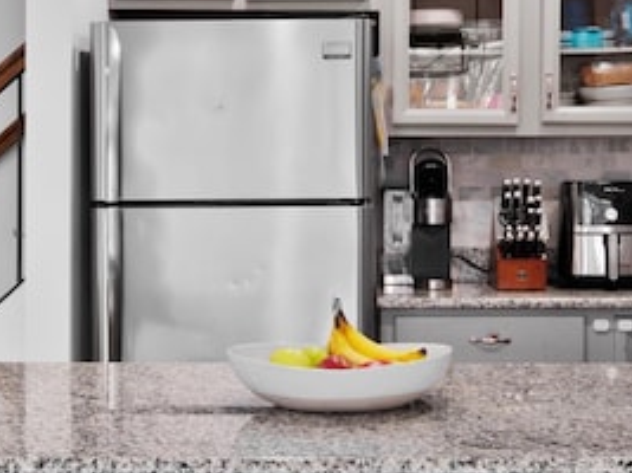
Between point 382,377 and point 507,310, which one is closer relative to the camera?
point 382,377

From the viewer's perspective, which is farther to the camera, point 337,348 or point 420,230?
point 420,230

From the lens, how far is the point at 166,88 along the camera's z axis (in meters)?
3.64

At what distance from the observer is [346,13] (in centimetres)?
395

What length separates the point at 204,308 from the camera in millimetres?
3651

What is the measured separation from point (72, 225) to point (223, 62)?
0.64 m

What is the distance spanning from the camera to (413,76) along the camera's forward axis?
399 centimetres

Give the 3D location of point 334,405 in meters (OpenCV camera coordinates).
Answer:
(0.03, 0.24, 1.83)

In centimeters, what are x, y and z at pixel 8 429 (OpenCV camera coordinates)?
(-42, 26, 181)

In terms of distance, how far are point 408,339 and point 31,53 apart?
1.35 m

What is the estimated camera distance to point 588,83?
157 inches

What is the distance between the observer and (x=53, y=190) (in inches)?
146

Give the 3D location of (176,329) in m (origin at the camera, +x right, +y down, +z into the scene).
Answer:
(-0.39, 0.26, 3.66)

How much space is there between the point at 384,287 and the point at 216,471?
8.18 ft

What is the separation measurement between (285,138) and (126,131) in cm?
44

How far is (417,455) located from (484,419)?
246mm

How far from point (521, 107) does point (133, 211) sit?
1234mm

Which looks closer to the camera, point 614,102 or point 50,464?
point 50,464

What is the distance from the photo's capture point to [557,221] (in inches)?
172

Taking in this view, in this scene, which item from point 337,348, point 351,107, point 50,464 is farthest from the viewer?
point 351,107

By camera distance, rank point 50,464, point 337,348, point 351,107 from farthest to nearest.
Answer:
point 351,107 → point 337,348 → point 50,464

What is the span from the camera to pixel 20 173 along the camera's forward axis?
15.3ft

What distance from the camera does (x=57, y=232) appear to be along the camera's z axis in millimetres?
3716
